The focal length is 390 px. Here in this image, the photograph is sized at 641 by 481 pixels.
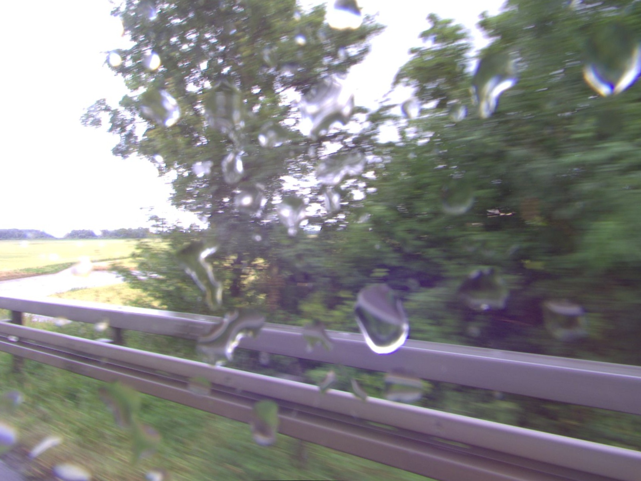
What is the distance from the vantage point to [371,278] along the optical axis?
520cm

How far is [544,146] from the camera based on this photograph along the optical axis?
171 inches

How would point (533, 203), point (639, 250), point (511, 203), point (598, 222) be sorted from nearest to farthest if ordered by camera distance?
point (639, 250)
point (598, 222)
point (533, 203)
point (511, 203)

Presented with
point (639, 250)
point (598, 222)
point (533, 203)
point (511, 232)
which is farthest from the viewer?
point (511, 232)

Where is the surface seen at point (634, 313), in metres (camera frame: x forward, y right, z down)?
(3.58, 2.73, 0.61)

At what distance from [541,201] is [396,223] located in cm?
153

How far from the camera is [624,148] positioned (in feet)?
10.2

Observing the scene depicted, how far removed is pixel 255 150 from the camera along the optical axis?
16.5 ft

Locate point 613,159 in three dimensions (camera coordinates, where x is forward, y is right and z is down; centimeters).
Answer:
(372, 263, -70)

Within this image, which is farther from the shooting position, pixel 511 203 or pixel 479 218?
pixel 479 218

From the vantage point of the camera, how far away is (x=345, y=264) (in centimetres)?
502

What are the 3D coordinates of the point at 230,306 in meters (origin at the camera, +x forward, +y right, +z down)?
(5.27, -1.23, 0.86)

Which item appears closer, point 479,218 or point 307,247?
point 307,247

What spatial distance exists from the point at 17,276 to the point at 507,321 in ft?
242

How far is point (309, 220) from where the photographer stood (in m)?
5.71

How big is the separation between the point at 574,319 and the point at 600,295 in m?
0.34

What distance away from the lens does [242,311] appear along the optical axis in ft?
20.2

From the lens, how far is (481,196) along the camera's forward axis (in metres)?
4.40

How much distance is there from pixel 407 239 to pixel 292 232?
1.44 metres

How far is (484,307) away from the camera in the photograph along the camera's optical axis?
15.9ft

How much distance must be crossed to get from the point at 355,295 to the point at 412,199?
1751mm

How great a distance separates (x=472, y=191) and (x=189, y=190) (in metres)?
3.91

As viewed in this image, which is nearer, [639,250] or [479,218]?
[639,250]
